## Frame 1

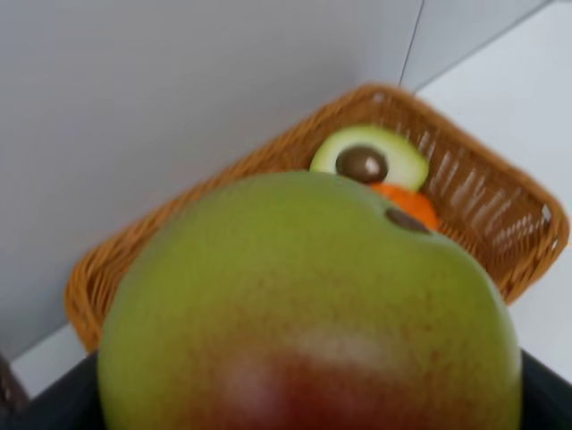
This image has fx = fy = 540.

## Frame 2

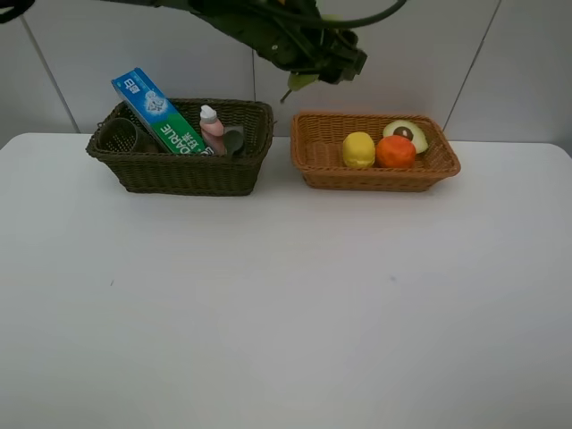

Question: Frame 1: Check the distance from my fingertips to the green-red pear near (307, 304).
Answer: 51 mm in a straight line.

